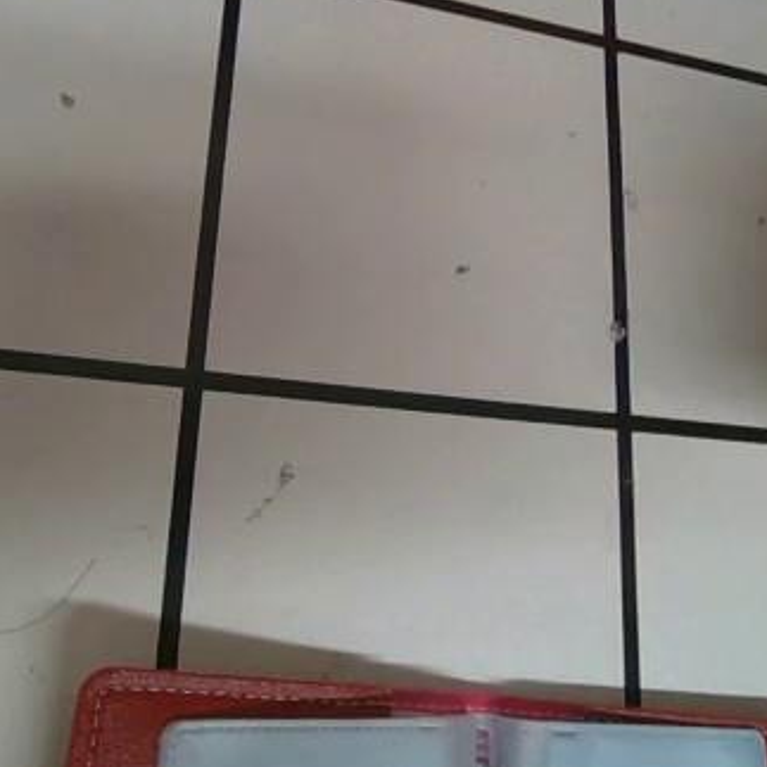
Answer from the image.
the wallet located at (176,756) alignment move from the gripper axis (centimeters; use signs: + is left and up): (3.7, -8.1)
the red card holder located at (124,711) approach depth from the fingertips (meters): 0.047
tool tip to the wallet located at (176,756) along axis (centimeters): 4.4
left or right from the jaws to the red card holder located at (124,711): left
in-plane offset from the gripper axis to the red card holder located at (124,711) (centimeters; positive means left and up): (4.6, -7.2)
